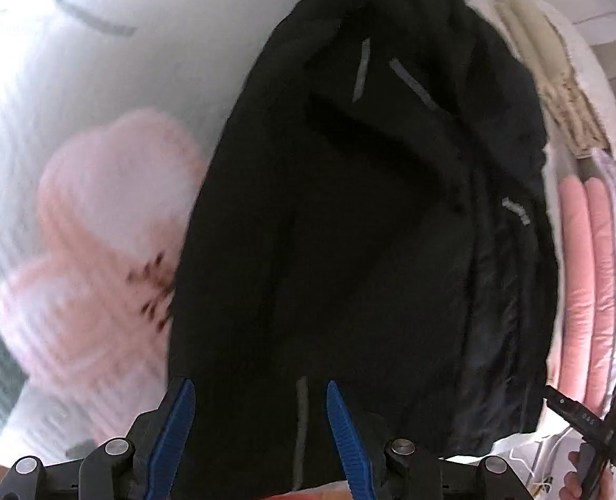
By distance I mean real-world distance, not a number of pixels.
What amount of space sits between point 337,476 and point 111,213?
0.196 meters

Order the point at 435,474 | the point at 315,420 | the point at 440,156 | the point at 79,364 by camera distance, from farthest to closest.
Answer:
the point at 440,156 → the point at 315,420 → the point at 79,364 → the point at 435,474

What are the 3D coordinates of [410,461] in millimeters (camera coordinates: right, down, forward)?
(28, 51, 65)

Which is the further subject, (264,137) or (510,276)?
(510,276)

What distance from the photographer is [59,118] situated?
5.18 inches

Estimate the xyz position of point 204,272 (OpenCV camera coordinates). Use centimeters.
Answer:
(-5.0, 1.0, 15.2)

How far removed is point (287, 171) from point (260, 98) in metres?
0.047

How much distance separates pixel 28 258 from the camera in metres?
0.115

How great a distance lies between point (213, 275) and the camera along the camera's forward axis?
0.501ft

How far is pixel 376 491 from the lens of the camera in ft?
0.192

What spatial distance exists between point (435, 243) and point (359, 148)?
9.9 cm

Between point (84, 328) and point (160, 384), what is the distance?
5.0 centimetres

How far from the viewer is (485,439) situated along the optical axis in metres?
0.259

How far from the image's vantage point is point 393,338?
0.710 feet

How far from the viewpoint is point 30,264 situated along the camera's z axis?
0.380 feet

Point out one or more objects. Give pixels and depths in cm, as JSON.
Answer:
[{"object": "white bedspread", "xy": [9, 205], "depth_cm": 11.2}, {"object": "large black jacket", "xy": [354, 236], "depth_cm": 20.6}]

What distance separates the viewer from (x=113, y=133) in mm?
147

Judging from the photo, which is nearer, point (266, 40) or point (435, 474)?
point (435, 474)
